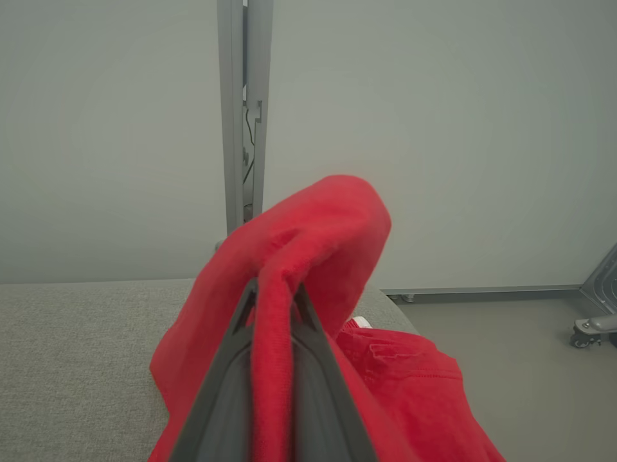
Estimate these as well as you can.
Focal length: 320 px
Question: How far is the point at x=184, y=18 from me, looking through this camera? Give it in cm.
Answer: 43.9 cm

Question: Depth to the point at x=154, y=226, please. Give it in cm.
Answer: 56.8 cm

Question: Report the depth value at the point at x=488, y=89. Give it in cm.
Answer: 54.6 cm

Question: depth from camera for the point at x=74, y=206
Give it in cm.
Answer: 52.1 cm

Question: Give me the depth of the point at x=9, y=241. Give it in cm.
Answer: 52.6 cm

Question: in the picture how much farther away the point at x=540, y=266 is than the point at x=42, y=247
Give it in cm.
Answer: 20.9 cm

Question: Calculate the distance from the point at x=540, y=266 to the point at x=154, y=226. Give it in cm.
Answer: 82.4 cm

